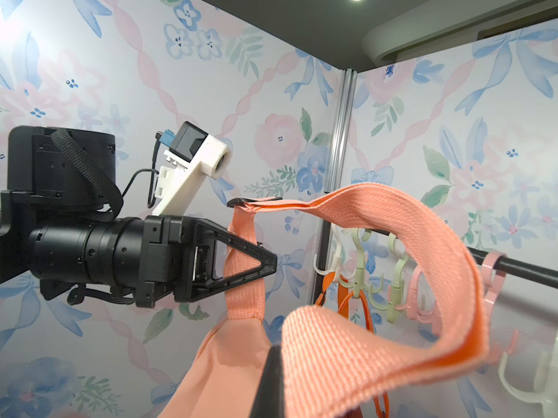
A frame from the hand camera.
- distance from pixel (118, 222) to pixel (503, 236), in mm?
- 592 millimetres
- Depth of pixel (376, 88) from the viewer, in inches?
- 29.2 inches
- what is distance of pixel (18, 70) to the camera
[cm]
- 49.0 centimetres
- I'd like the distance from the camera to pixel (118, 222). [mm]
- 248 millimetres
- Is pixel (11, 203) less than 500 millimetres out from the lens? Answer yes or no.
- yes
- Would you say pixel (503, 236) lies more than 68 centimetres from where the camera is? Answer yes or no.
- no
